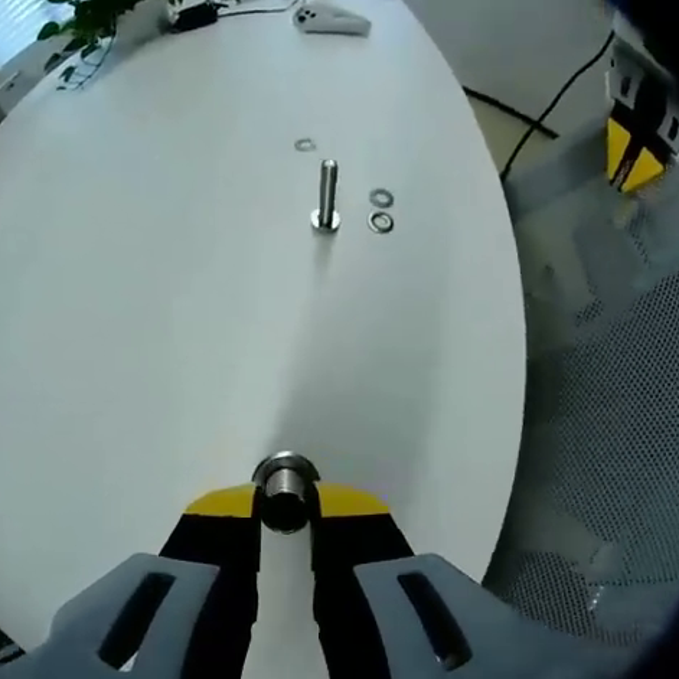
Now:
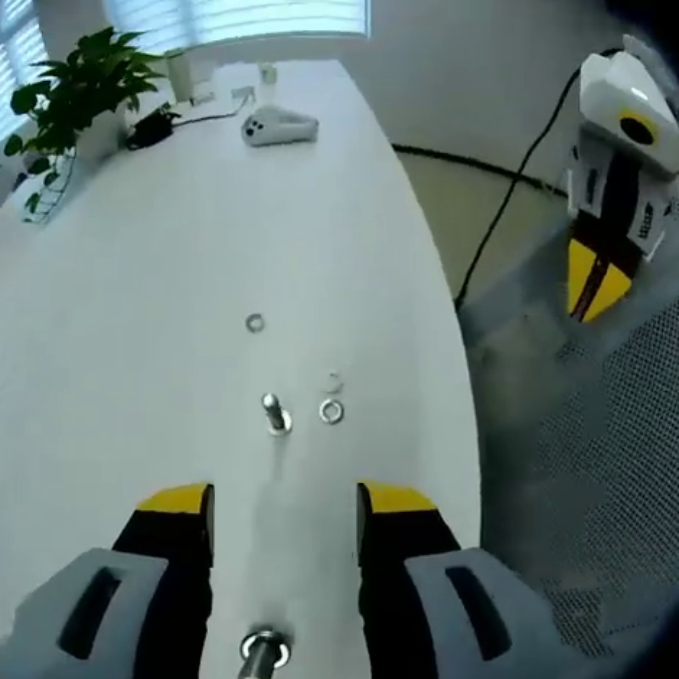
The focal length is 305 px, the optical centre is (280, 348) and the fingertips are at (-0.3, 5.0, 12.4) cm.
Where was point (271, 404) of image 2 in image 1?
[332, 166]
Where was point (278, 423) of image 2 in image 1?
[326, 218]
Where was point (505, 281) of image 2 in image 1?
[546, 163]
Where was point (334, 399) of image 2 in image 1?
[383, 212]
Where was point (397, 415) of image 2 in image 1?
[442, 239]
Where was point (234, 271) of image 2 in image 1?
[284, 110]
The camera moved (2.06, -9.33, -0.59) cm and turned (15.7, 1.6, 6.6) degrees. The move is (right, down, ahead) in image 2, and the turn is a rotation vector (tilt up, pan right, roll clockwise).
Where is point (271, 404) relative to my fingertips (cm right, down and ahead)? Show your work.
In image 1: (332, 166)
Lens distortion: too large to triangulate
Depth by eye ≈ 18.1 cm
Right of the camera = (x - centre x) · depth / focal length = (271 - 280) · 18.1 / 305 = -0.5 cm
Down from the camera = (y - centre y) · depth / focal length = (404 - 348) · 18.1 / 305 = 3.3 cm
From the fingertips = (right, down, depth) - fingertips = (-0.5, 3.3, 18.1) - (-0.3, 5.0, 12.4) = (-0.2, -1.7, 5.7) cm
Between the fingers? no
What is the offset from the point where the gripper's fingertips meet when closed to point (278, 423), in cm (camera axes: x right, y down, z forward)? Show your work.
In image 1: (326, 218)
Lens distortion: too large to triangulate
Depth by eye ≈ 21.7 cm
Right of the camera = (x - centre x) · depth / focal length = (278 - 280) · 21.7 / 305 = -0.1 cm
Down from the camera = (y - centre y) · depth / focal length = (423 - 348) · 21.7 / 305 = 5.3 cm
From the fingertips = (right, down, depth) - fingertips = (-0.1, 5.3, 21.7) - (-0.3, 5.0, 12.4) = (0.2, 0.3, 9.3) cm
Between the fingers? no
